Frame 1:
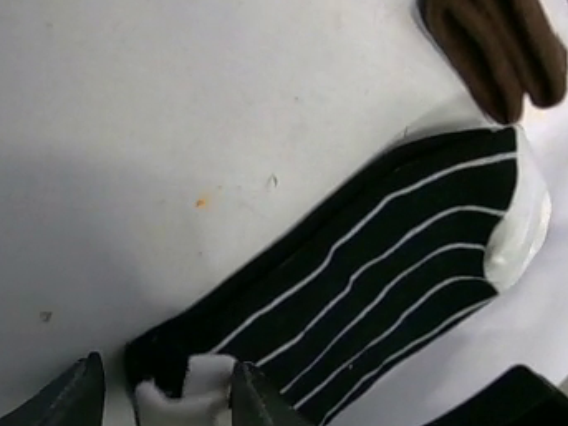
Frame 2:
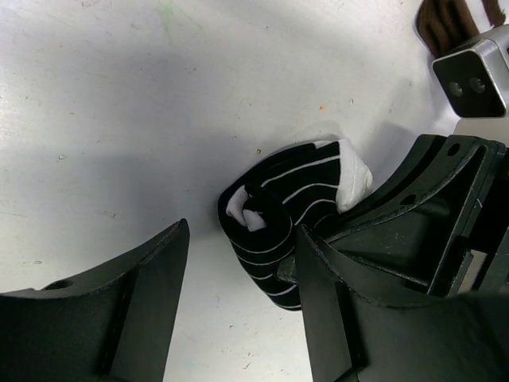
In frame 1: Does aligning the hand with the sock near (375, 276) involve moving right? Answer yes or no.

yes

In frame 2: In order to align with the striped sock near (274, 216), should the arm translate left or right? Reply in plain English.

Right, as far as I can tell.

